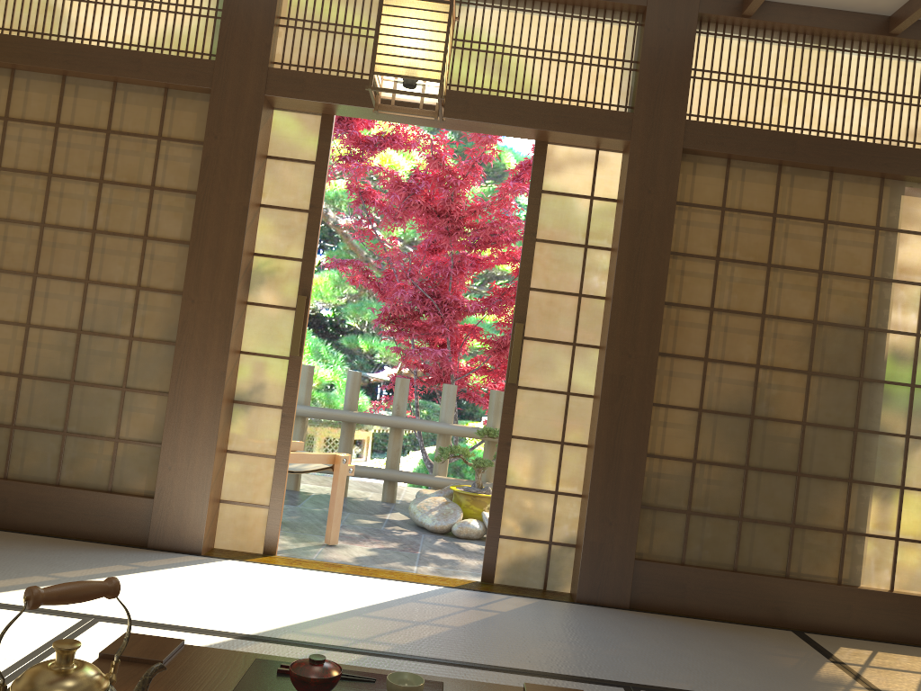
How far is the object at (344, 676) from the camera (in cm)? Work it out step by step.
Endpoints: (277, 671), (375, 678)
Real size: about 20.3 cm
Size in pixels = sqrt((375 - 277)^2 + (678 - 671)^2) = 98 px
Focal length: about 800 px
Distance = focal length * real size / size in pixels = 800 * 20.3 / 98 = 165.7 cm
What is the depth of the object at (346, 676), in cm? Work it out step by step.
Endpoints: (276, 671), (376, 678)
Real size: about 20.3 cm
Size in pixels = sqrt((376 - 276)^2 + (678 - 671)^2) = 100 px
Distance = focal length * real size / size in pixels = 800 * 20.3 / 100 = 162.4 cm
